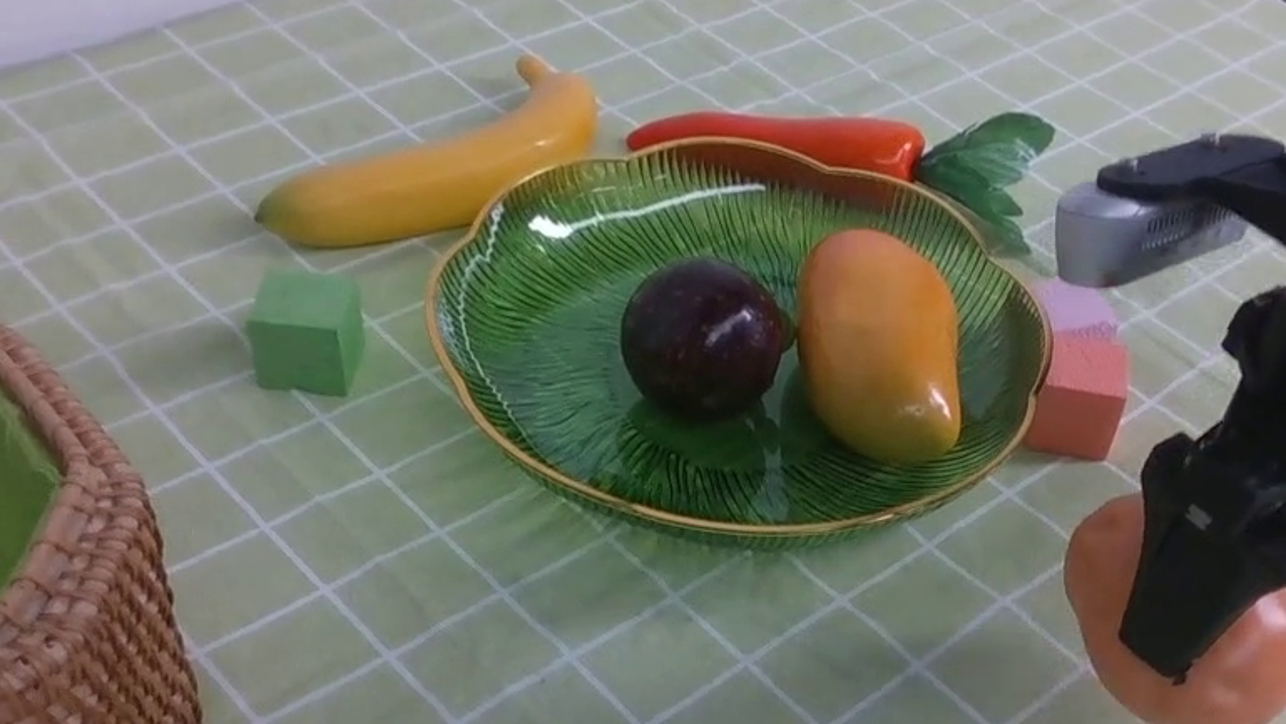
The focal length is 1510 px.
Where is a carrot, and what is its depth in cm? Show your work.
Position in the image: (877, 146)
Endpoints: (650, 123), (922, 153)
Size in pixels = √((922 − 650)² + (153 − 123)²) = 274 px
Physical size ≈ 12.5 cm
Distance = focal length × physical size ÷ size in pixels = 1510 × 12.5 ÷ 274 = 68.9 cm
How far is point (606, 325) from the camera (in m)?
0.625
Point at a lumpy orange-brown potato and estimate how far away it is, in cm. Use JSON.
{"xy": [1211, 709], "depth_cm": 45.8}
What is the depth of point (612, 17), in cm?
80.8
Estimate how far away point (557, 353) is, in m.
0.610
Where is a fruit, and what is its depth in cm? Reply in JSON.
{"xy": [417, 191], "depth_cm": 64.9}
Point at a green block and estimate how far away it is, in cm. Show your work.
Position in the image: (305, 313)
Endpoints: (246, 325), (364, 338)
Size in pixels = √((364 − 246)² + (338 − 325)²) = 119 px
Physical size ≈ 4.2 cm
Distance = focal length × physical size ÷ size in pixels = 1510 × 4.2 ÷ 119 = 53.3 cm
